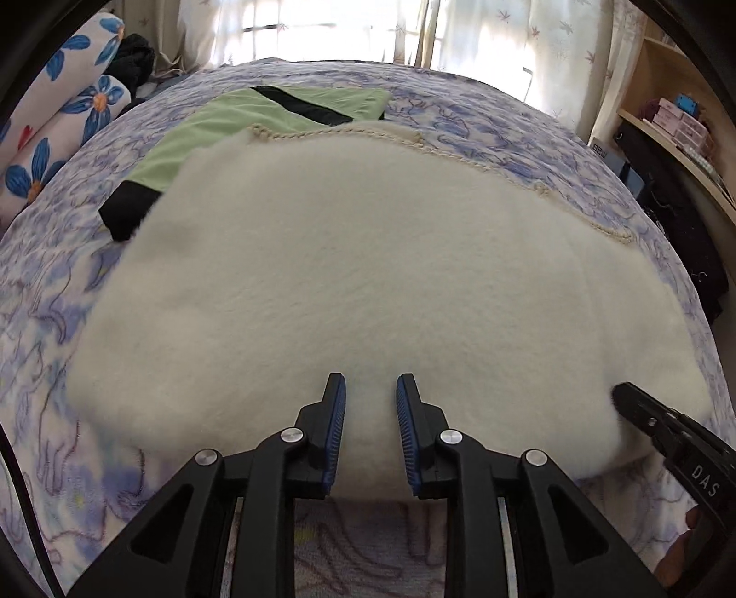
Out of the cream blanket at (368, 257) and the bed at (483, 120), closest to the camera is the cream blanket.
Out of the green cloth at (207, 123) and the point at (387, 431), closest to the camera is the point at (387, 431).
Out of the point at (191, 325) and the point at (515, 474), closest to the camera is the point at (515, 474).
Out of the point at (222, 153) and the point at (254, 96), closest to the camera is the point at (222, 153).
